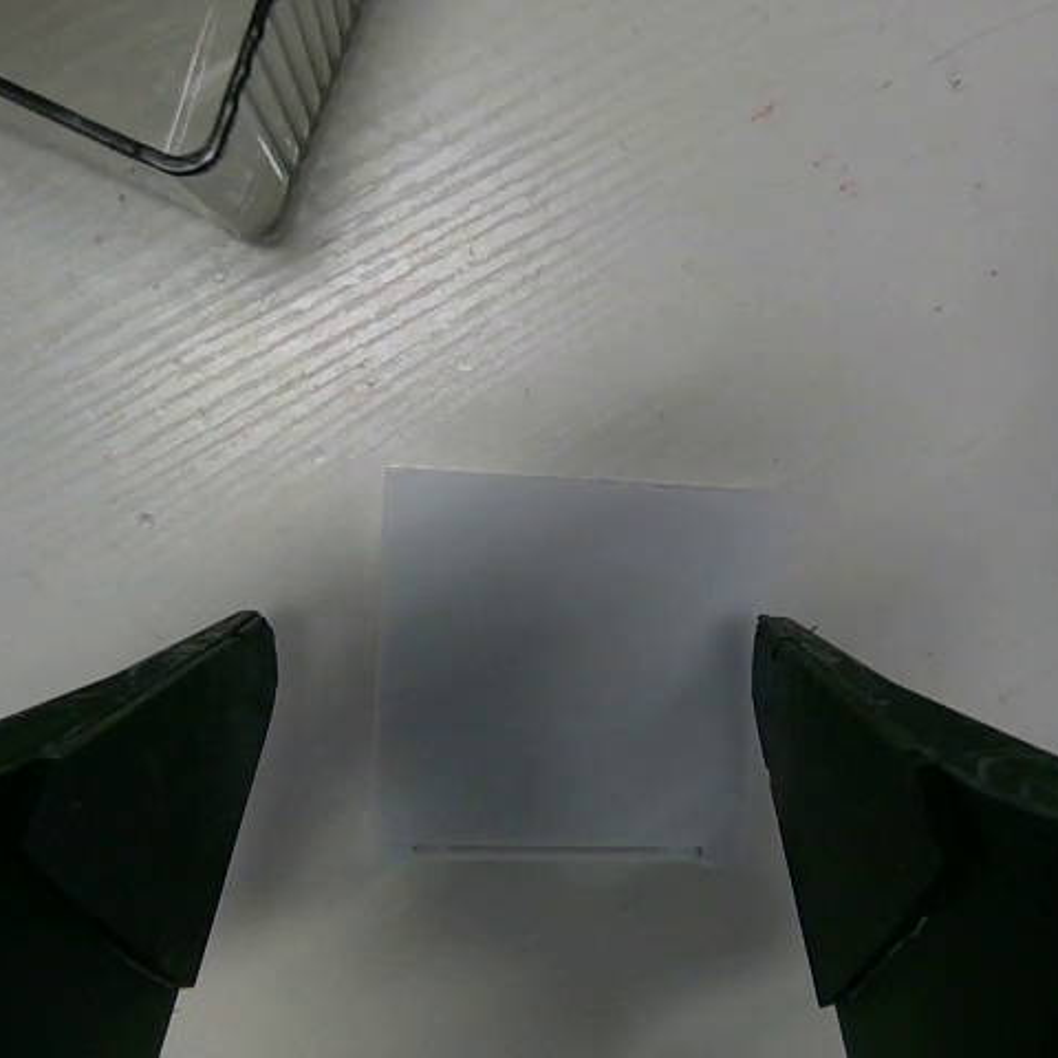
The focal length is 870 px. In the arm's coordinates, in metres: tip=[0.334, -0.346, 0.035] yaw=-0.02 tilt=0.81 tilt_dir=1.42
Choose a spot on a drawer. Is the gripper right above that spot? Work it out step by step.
Drawer: at (184, 102)
Where the gripper would land: (499, 613)
Offset right in the picture ≈ -0.057 m
Offset up in the picture ≈ 0.094 m
Picture right, in the arm's axes = (cos(yaw), sin(yaw)) = (cos(-0.02), sin(-0.02)) = (1.000, -0.020)
Picture up, in the arm's axes = (-sin(yaw), cos(yaw)) = (0.020, 1.000)
Move = offset right × picture right + offset up × picture up = -0.057 × (1.000, -0.020) + 0.094 × (0.020, 1.000) = (-0.055, 0.095) m
New position = tip + move = (0.334, -0.346) + (-0.055, 0.095) = (0.279, -0.251) m
Length of the move = √((-0.055)² + 0.095²) = 0.110 m
Lined up (within 0.02 m)? 0.110 ≥ 0.02, so no
